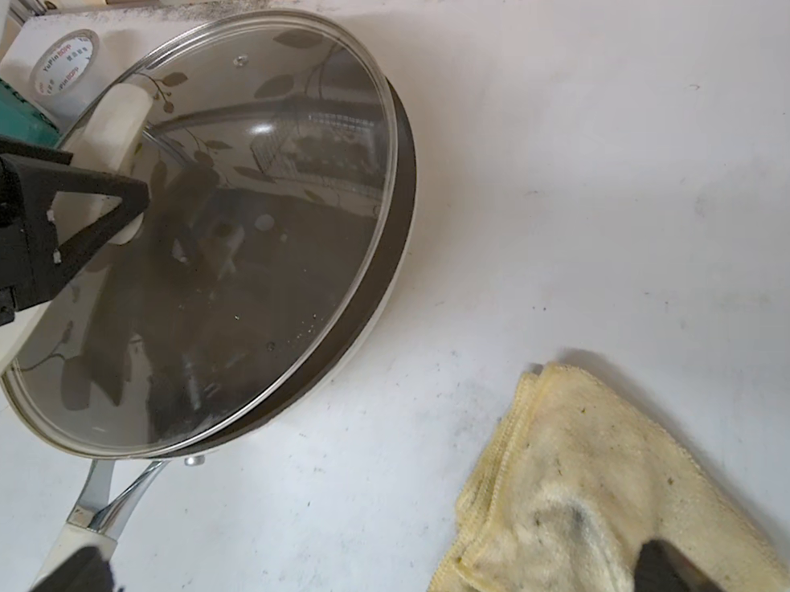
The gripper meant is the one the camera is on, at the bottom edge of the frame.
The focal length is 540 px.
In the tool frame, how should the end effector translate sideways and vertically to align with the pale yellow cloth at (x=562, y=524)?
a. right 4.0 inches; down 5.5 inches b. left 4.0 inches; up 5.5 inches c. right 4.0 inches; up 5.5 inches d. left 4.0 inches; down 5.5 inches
a.
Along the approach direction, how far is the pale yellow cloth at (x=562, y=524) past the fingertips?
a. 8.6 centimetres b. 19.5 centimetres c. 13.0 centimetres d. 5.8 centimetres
c.
